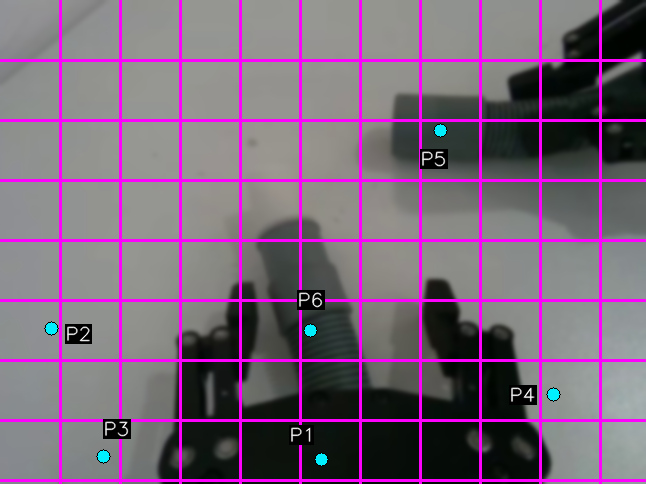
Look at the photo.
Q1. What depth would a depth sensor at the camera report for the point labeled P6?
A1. ~12.7 cm

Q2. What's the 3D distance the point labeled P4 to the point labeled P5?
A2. ~9.4 cm

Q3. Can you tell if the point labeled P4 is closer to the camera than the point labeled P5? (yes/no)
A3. Yes

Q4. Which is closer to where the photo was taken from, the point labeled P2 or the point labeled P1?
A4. The point labeled P1

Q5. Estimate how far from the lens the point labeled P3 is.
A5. ~10.8 cm

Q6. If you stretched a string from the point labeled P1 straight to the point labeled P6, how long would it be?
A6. ~5.0 cm

